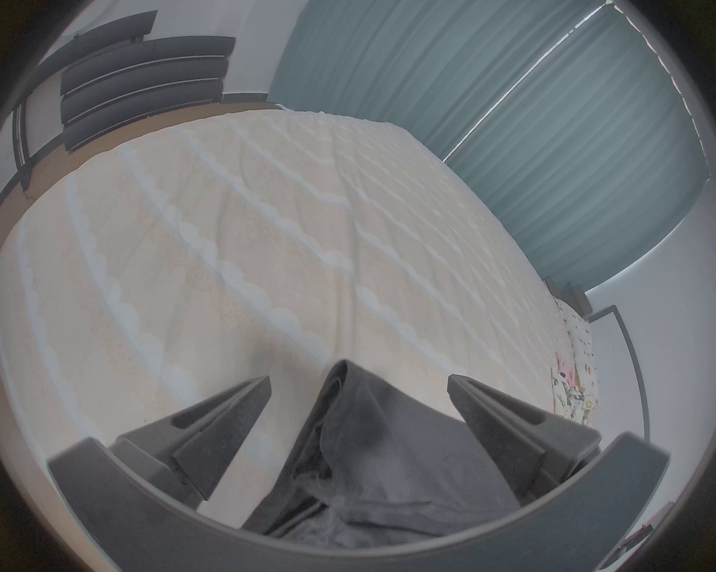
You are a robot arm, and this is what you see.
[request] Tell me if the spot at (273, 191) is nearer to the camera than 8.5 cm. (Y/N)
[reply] N.
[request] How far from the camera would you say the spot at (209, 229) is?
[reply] 13.7 cm.
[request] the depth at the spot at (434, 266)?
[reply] 27.1 cm.
